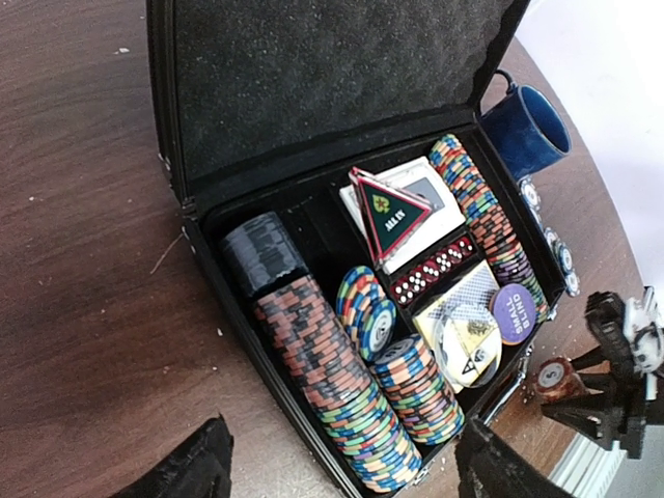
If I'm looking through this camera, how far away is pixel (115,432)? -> 15 cm.
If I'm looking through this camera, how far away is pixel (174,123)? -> 13 cm.
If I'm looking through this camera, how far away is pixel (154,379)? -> 17 cm.
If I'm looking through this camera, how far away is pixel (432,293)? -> 25 cm.
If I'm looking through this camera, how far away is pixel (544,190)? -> 41 cm.
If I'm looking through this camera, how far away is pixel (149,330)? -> 18 cm.
